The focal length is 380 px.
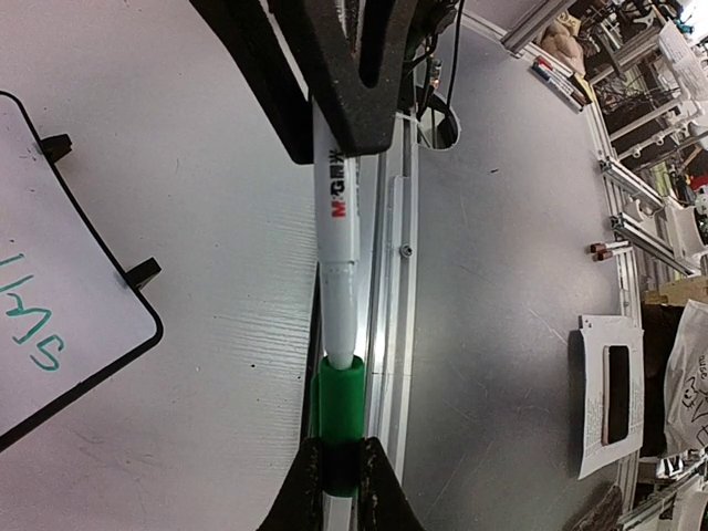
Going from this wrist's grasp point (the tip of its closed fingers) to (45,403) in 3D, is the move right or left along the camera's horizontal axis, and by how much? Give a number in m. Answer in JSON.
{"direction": "left", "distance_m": 0.158}

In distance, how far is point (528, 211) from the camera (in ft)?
1.55

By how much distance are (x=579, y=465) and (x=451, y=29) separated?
0.70 meters

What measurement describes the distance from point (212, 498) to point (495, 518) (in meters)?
0.31

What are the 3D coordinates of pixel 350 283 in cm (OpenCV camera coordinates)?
(0.1, 0.6, 8.4)

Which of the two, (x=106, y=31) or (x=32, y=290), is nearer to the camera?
(x=32, y=290)

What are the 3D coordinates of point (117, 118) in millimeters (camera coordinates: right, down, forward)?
(-228, -140, 314)

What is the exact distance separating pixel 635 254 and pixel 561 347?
0.33 m

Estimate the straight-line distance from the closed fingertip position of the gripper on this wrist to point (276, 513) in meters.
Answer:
0.04

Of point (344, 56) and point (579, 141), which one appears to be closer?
point (344, 56)

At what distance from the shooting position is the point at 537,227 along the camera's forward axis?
47.0cm

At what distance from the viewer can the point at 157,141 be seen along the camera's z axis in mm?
325

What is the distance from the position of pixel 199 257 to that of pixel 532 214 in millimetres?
422

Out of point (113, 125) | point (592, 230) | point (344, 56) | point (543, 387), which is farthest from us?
point (592, 230)

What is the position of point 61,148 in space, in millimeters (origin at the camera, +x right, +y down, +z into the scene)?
(-258, -100, 267)

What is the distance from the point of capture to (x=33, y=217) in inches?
8.37

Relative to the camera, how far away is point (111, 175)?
0.985ft

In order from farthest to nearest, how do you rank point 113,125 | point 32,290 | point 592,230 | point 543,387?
point 592,230 > point 543,387 > point 113,125 > point 32,290

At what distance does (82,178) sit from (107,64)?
0.473ft

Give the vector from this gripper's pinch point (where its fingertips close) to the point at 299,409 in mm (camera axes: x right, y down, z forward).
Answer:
(-40, 81, 218)

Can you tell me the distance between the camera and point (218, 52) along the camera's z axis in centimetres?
37.5

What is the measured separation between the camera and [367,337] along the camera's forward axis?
1.117 ft

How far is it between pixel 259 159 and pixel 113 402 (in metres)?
0.26

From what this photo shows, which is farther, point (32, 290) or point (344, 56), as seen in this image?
point (32, 290)

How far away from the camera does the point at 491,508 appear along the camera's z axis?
341 mm

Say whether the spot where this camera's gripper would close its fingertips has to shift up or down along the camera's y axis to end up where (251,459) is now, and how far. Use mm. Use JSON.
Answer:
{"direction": "down", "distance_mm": 120}

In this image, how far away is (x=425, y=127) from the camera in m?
0.44
